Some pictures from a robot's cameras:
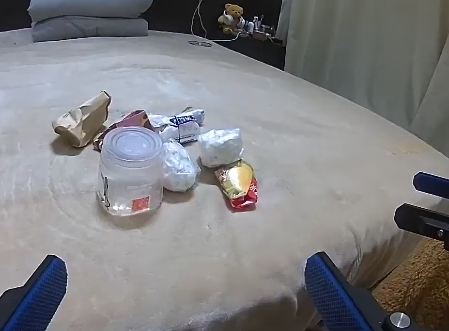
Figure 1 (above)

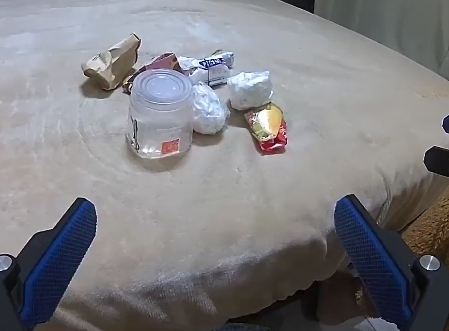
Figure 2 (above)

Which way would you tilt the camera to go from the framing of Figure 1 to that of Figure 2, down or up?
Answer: down
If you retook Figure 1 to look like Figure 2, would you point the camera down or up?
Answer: down
